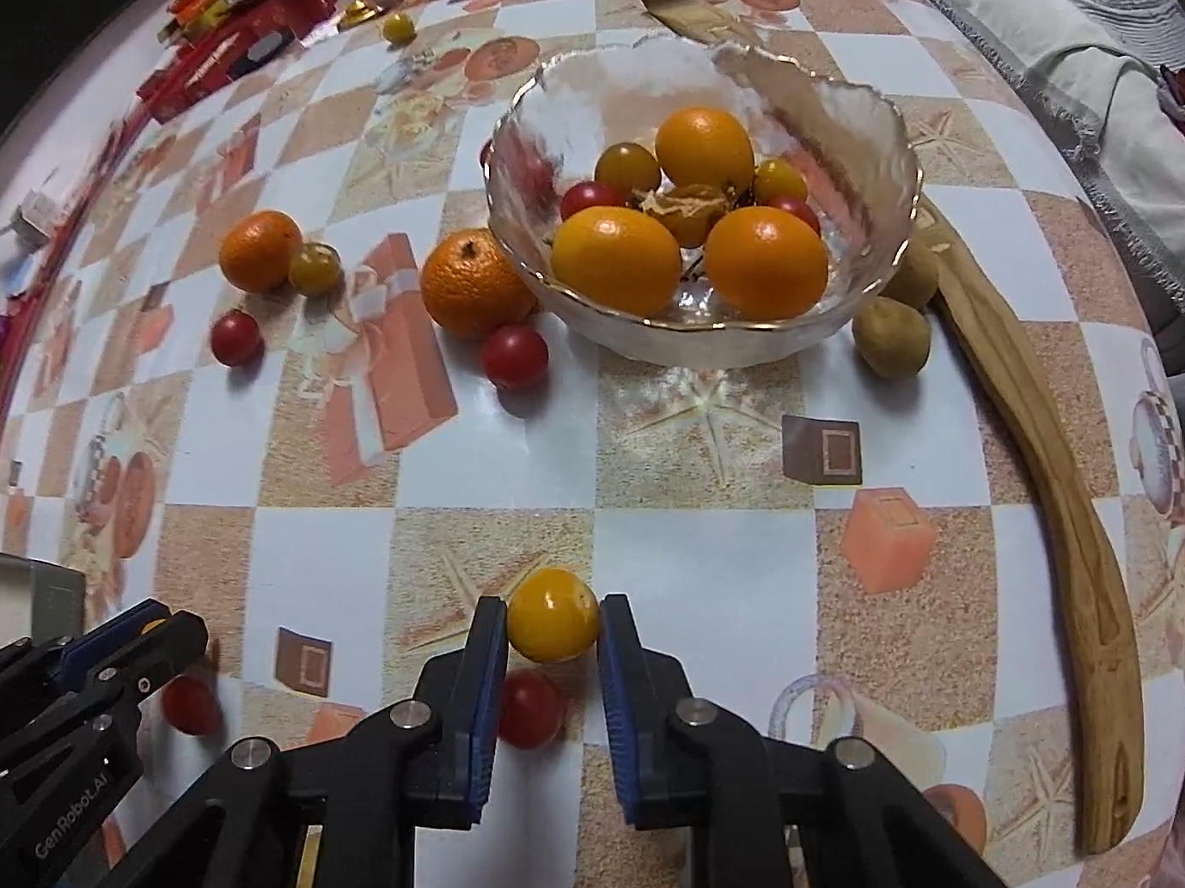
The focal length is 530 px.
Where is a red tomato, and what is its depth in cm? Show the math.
Location: (513, 356)
Opposite edges: (479, 359), (548, 359)
Size in pixels = 548 − 479 = 69 px
True size ≈ 2.0 cm
Distance = focal length × true size / size in pixels = 530 × 2.0 / 69 = 15.4 cm
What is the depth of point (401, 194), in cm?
20.1
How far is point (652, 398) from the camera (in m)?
0.15
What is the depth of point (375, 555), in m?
0.16
